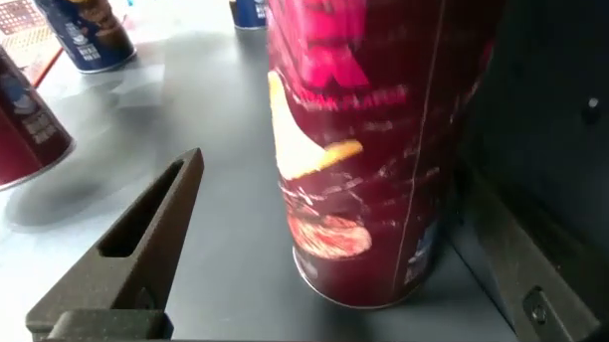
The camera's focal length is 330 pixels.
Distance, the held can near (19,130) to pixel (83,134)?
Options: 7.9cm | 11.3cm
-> 11.3cm
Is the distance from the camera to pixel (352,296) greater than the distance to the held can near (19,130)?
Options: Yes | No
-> No
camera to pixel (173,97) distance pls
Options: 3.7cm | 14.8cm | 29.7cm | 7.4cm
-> 29.7cm
